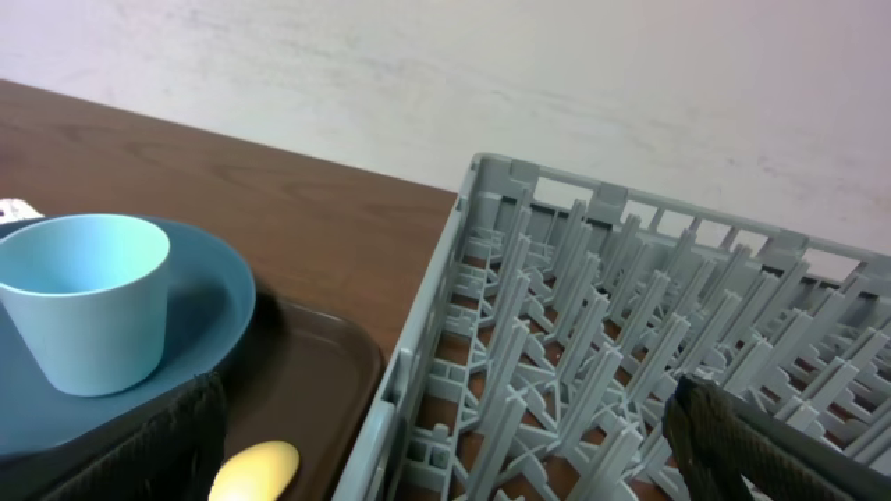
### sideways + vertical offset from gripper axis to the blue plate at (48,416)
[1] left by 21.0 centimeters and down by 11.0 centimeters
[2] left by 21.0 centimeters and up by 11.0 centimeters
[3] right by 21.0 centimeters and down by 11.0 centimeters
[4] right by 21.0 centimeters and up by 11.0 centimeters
1

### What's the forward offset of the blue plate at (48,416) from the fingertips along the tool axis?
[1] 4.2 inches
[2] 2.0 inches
1

